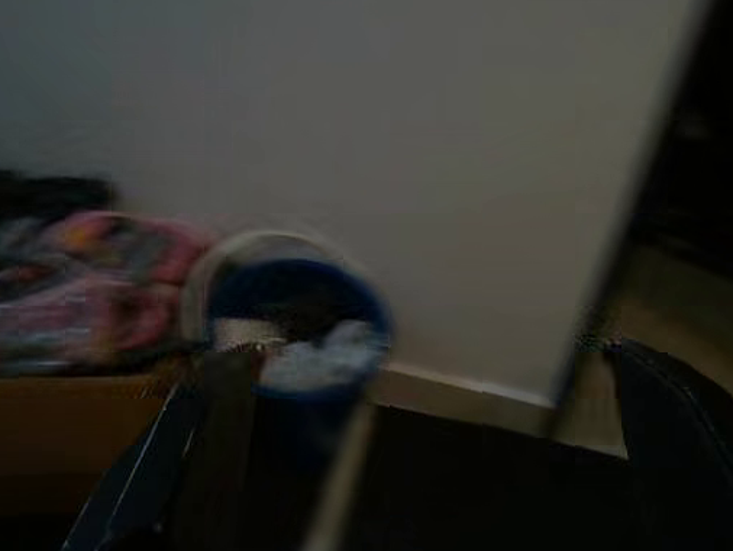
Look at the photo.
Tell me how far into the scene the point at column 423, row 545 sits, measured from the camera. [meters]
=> 0.901m
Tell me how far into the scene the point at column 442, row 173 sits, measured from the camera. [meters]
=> 0.862m
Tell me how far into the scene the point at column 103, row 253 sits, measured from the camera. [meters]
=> 0.866m
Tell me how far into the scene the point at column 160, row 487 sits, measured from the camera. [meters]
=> 0.070m
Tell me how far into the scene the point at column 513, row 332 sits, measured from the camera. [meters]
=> 1.000m
